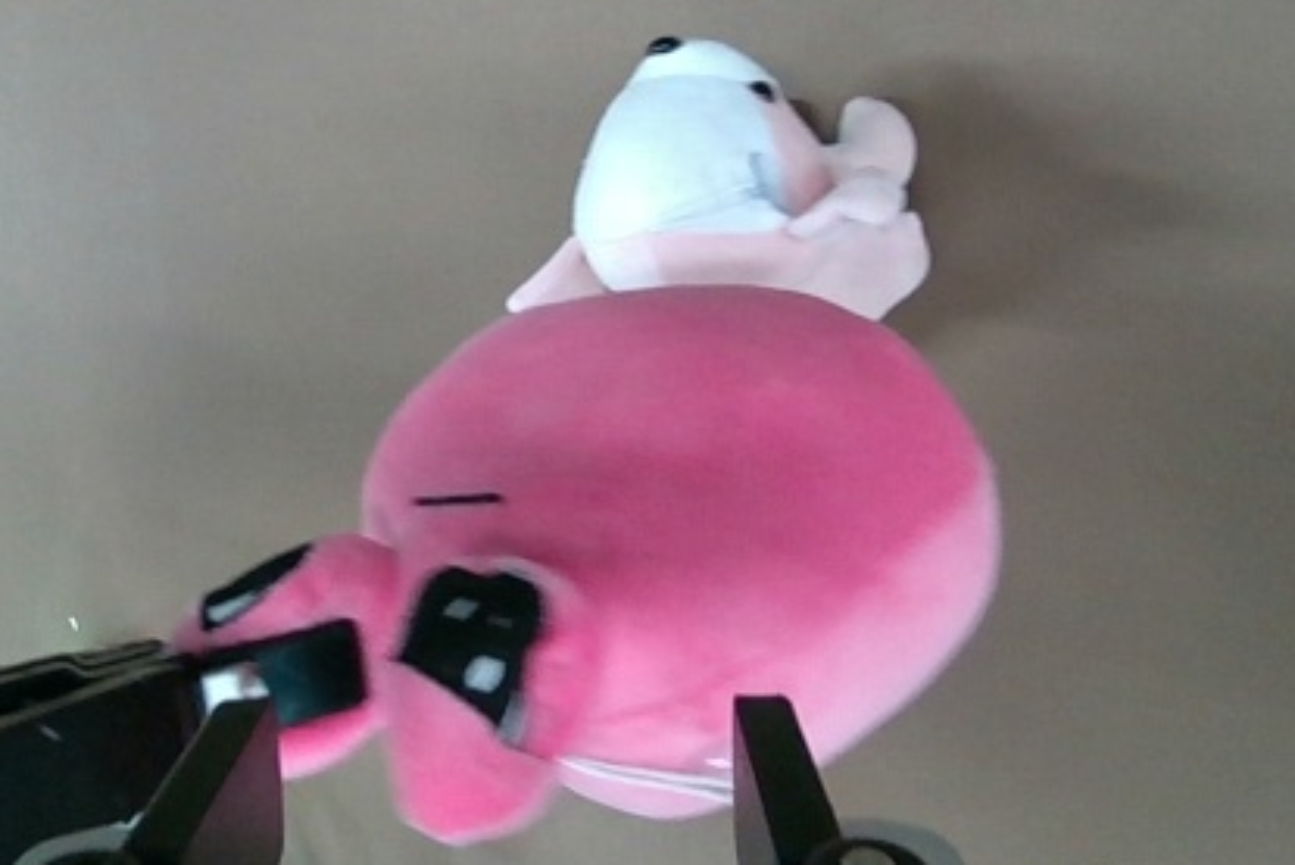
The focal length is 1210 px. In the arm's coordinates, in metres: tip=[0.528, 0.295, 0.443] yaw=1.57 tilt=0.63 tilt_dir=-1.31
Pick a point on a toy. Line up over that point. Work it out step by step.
Toy: pixel (731, 507)
Spot straight below the gripper: (731, 557)
Error right in the image ≈ -0.005 m
Error up in the image ≈ 0.005 m
Image right, in the arm's axes = (cos(yaw), sin(yaw)) = (cos(1.57), sin(1.57)) = (0.001, 1.000)
Image up, in the arm's axes = (-sin(yaw), cos(yaw)) = (-1.000, 0.001)
Move = error right × image right + error up × image up = -0.005 × (0.001, 1.000) + 0.005 × (-1.000, 0.001) = (-0.005, -0.005) m
Target = tip + move = (0.528, 0.295) + (-0.005, -0.005) = (0.523, 0.290) m
Length of the move = √((-0.005)² + (-0.005)²) = 0.007 m
Lined up already (within 0.02 m)? 0.007 < 0.02, so yes
